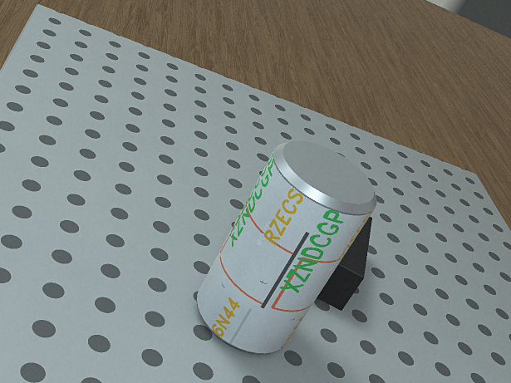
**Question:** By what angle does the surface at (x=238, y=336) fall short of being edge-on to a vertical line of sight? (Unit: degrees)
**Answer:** 0

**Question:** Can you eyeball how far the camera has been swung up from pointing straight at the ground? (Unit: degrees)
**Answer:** 61

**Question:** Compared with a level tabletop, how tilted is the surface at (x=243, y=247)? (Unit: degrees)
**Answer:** 90

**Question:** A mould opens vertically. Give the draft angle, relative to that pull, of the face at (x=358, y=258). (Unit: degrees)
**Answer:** 90

